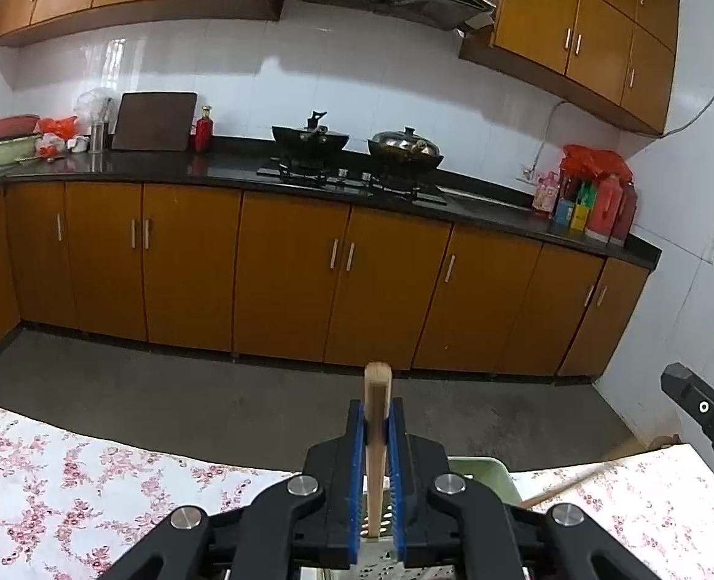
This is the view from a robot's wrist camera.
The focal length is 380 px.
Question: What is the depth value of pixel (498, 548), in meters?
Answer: 0.055 m

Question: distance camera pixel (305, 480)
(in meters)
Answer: 0.079 m

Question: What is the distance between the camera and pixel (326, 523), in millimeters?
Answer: 69 mm

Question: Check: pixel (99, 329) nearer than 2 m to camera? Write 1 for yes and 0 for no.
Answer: 1

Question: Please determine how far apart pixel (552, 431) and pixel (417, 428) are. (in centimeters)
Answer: 64.6 cm

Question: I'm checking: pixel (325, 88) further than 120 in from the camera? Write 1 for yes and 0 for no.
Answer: 0

